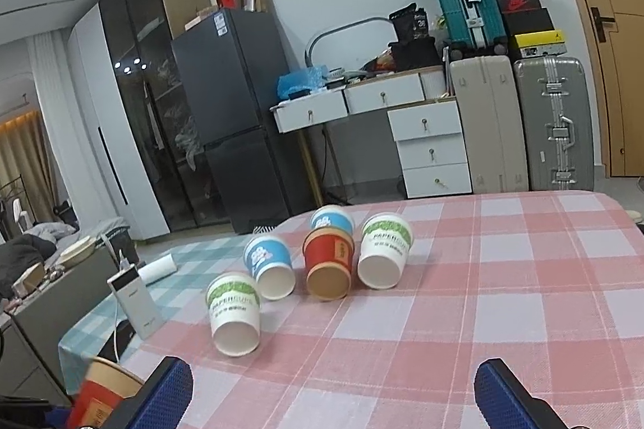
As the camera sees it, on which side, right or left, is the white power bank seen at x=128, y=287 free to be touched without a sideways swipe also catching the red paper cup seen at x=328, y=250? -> left
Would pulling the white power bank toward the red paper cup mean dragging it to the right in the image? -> yes
